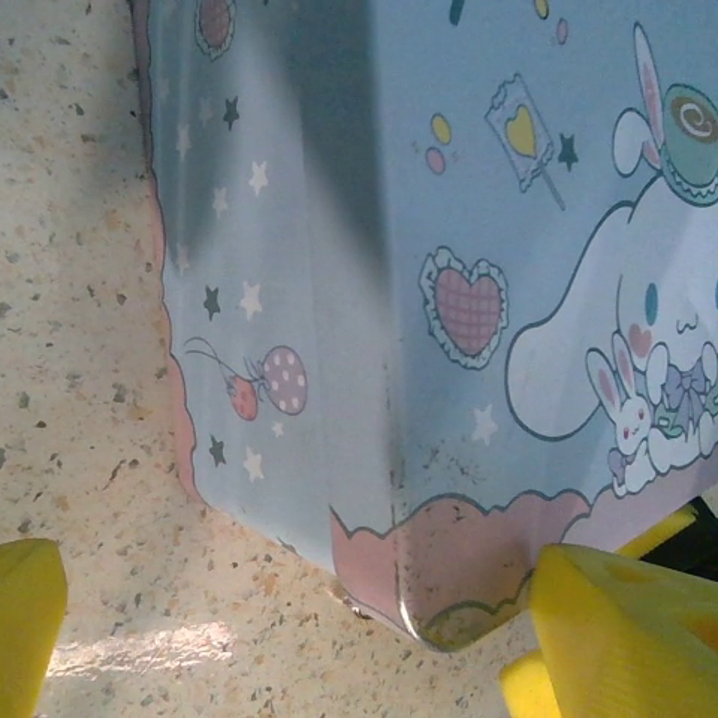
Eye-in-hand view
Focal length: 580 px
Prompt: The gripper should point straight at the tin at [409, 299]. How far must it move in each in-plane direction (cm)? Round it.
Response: Right 1 cm; up 5 cm.

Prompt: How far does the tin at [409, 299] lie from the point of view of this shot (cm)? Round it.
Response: 7 cm.

